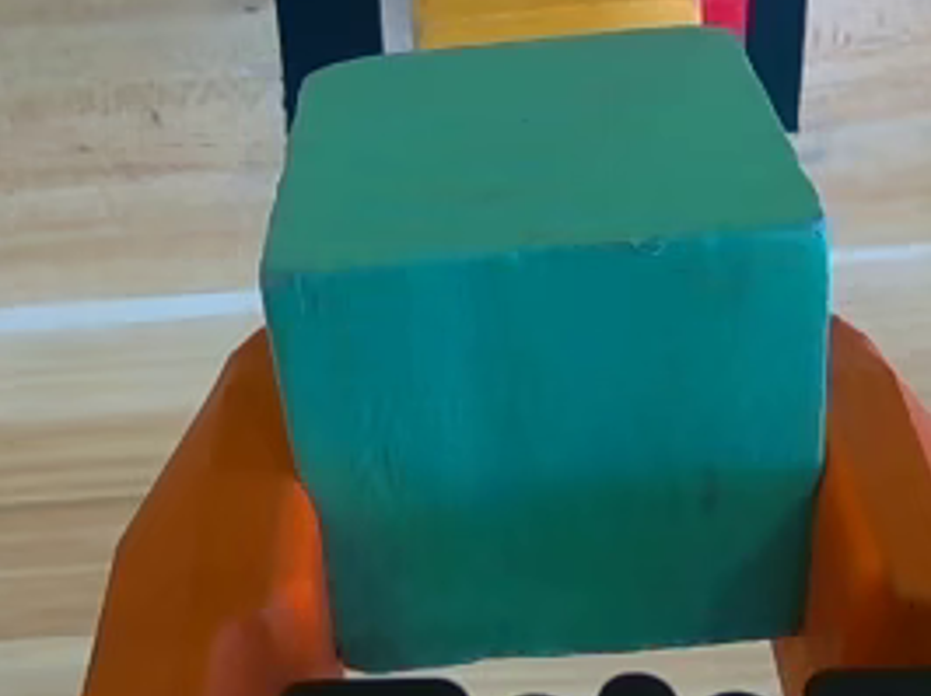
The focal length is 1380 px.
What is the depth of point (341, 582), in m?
0.117
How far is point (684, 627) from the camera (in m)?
0.119
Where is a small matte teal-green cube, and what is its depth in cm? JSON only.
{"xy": [544, 274], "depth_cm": 10.3}
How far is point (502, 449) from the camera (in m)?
0.111
